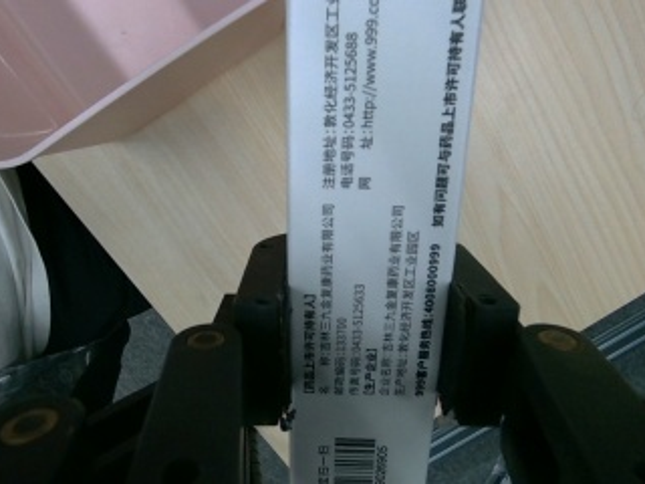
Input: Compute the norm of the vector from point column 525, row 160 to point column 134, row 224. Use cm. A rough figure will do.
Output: 28 cm
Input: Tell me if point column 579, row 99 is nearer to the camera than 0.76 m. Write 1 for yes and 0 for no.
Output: 1
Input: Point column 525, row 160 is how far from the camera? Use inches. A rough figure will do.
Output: 12 in
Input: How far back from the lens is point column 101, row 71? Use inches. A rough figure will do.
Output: 11 in
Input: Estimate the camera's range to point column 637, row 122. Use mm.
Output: 317 mm
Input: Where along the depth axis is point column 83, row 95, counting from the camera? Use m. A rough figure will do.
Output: 0.27 m
